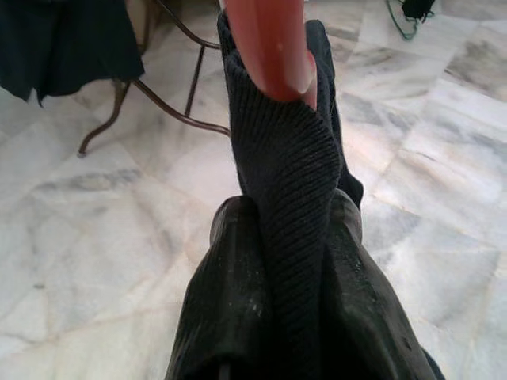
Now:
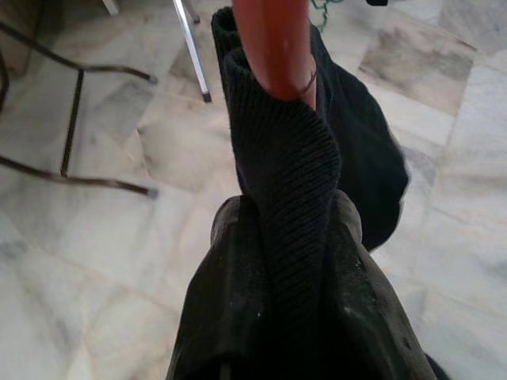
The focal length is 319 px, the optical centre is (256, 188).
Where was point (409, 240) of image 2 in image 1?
[484, 210]
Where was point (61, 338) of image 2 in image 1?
[164, 244]
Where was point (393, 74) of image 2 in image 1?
[478, 78]
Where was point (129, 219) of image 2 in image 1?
[230, 163]
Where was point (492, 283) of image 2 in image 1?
out of view
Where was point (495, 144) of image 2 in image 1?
out of view
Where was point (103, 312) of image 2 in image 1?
[201, 230]
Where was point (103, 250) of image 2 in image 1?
[205, 183]
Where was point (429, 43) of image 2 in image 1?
out of view
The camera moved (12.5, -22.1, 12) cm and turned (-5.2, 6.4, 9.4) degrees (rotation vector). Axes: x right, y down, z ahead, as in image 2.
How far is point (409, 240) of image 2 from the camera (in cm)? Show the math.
In image 1: (484, 210)
Lens distortion: small
Corrected for the turn = (484, 210) rotated by (5.2, -6.4, -9.4) degrees = (433, 148)
Parallax in y = 148 − 240 = -92 px
Pixels from centre = 148 − 188 = -40 px
Depth = (focal length × move down − pixels from centre × move ahead) ÷ parallax = (319 × (-22.1) − (-40) × 12) ÷ (-92) = (-7049.9 − (-480)) ÷ (-92) = -6569.9 ÷ (-92) = 71.4 cm
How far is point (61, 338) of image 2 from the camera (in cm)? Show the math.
In image 1: (164, 244)
Lens distortion: small
Corrected for the turn = (164, 244) rotated by (5.2, -6.4, -9.4) degrees = (134, 234)
Parallax in y = 234 − 338 = -104 px
Pixels from centre = 234 − 188 = 46 px
Depth = (focal length × move down − pixels from centre × move ahead) ÷ parallax = (319 × (-22.1) − 46 × 12) ÷ (-104) = (-7049.9 − 552) ÷ (-104) = -7601.9 ÷ (-104) = 73.1 cm
